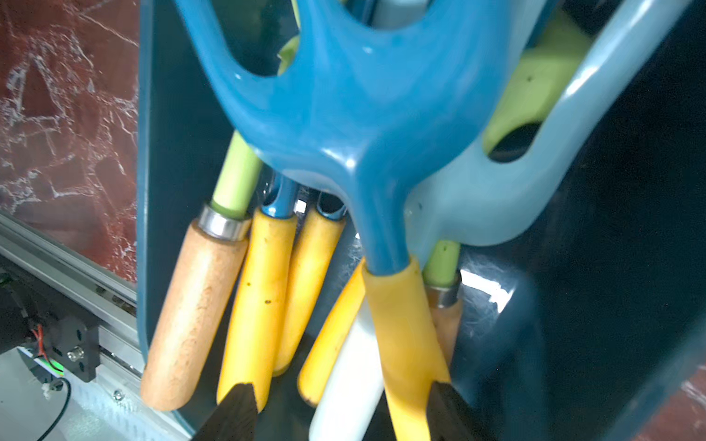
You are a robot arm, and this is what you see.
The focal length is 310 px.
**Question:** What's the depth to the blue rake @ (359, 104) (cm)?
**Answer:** About 7.1 centimeters.

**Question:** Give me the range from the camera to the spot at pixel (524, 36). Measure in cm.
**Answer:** About 7.7 centimeters.

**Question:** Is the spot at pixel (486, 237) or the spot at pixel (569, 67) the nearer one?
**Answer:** The spot at pixel (569, 67).

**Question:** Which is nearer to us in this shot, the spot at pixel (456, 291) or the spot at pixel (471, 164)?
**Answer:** The spot at pixel (471, 164).

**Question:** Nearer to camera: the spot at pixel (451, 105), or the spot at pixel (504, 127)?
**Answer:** The spot at pixel (451, 105).

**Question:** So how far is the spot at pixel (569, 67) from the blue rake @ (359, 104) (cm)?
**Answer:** About 5.6 centimeters.

